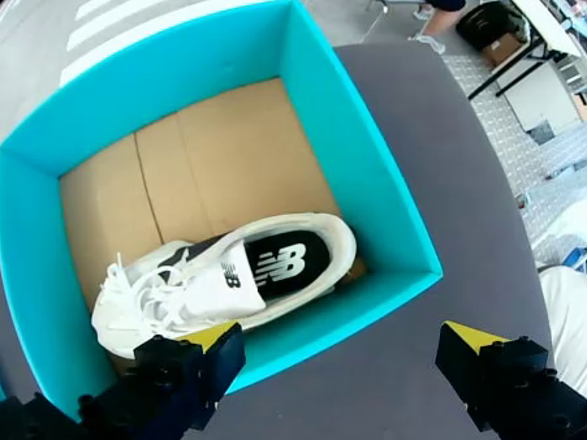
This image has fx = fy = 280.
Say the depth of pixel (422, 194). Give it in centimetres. About 34.7 centimetres
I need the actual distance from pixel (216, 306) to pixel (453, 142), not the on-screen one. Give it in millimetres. About 404 millimetres
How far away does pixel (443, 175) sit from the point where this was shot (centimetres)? About 35.7 centimetres
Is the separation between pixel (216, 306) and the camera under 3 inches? No
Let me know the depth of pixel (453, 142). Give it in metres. About 0.370 metres
